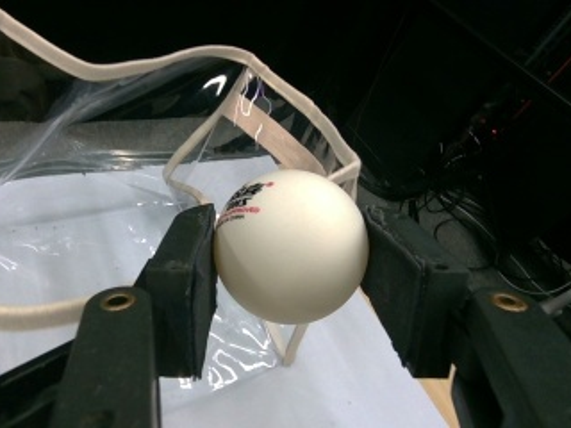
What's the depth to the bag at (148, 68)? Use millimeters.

263 mm

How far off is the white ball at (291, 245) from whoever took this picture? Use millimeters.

86 mm

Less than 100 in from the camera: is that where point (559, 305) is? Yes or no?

yes

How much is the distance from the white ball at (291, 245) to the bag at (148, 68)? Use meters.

0.229 m

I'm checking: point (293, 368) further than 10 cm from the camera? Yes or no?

yes

